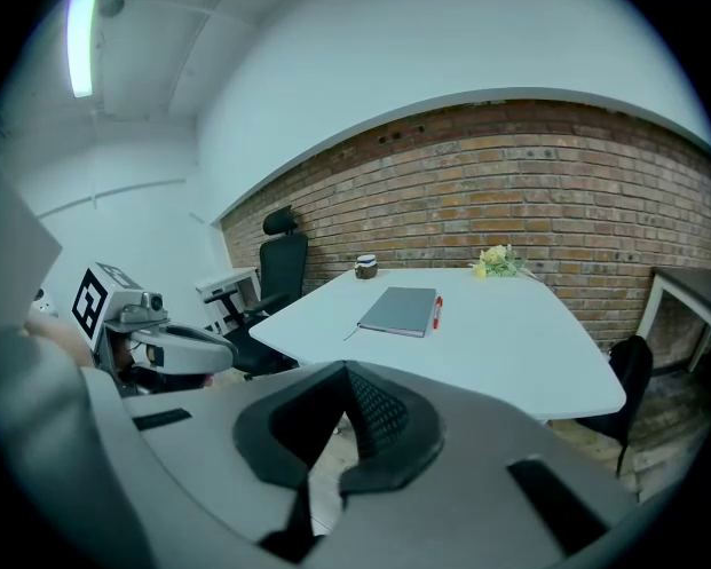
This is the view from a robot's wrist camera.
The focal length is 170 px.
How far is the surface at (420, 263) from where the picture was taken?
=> ~841 millimetres
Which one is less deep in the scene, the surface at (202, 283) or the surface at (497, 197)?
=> The surface at (497, 197)
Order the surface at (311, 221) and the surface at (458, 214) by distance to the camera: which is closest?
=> The surface at (458, 214)
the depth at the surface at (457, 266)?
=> ~751 millimetres
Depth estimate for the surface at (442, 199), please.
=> ~679 millimetres
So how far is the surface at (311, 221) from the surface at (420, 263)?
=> ~749 millimetres
